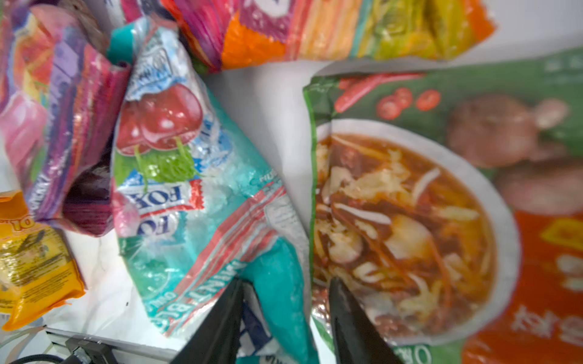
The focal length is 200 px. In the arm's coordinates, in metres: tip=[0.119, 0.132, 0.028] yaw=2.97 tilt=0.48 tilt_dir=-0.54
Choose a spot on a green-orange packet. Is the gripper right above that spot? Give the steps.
Green-orange packet: at (410, 205)
Spot straight below the gripper: (281, 288)
Gap right in the image: about 0.047 m
Gap up in the image: about 0.042 m
Image right, in the arm's axes = (cos(yaw), sin(yaw)) = (cos(2.97), sin(2.97)) = (-0.985, 0.171)
Image up, in the arm's axes = (-sin(yaw), cos(yaw)) = (-0.171, -0.985)
Move = gap right * image right + gap up * image up = 0.047 * (-0.985, 0.171) + 0.042 * (-0.171, -0.985) = (-0.053, -0.033) m
New position = tip + move = (0.119, 0.132) + (-0.053, -0.033) = (0.066, 0.099) m
Distance to move = sqrt((-0.053)^2 + (-0.033)^2) = 0.062 m
Lined up (within 0.02 m)? 0.062 >= 0.02, so no
